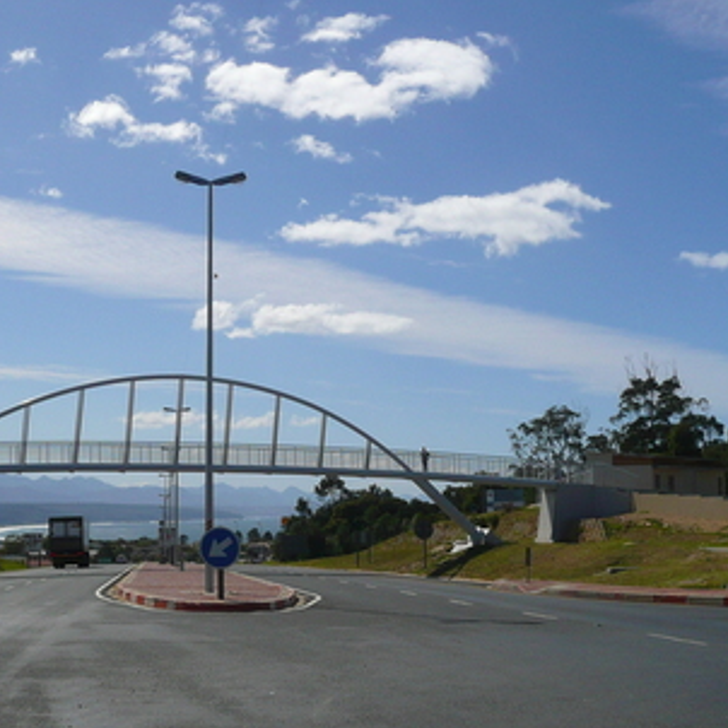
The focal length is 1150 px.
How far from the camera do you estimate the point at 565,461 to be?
2874 inches

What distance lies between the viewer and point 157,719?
9.47 meters

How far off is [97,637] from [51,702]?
689cm

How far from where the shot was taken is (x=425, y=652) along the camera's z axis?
15.0m

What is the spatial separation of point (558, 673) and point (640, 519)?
56.5 m

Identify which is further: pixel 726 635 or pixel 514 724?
pixel 726 635

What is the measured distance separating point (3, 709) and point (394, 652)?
643 centimetres

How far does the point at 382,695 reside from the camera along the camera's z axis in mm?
11026

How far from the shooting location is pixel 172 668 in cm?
1302

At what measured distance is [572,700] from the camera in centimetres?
1063

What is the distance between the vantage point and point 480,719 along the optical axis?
958 centimetres

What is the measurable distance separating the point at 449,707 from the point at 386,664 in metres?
3.52

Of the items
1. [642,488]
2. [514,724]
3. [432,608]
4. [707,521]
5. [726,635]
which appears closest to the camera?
[514,724]

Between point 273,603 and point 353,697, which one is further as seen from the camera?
point 273,603

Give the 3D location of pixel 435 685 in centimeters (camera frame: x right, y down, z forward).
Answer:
(74, 332, 1168)

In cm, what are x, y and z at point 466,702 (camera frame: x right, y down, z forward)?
(95, 314, 1052)

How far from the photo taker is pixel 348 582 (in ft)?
144

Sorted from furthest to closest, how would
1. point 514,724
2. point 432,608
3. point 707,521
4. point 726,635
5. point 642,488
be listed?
point 642,488 → point 707,521 → point 432,608 → point 726,635 → point 514,724

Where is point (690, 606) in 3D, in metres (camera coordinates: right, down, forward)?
(7.69, 5.72, 27.23)

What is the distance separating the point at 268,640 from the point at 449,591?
19416mm

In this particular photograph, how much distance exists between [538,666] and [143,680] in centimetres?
456

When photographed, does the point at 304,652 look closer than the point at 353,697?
No

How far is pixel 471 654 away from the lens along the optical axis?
48.2 ft
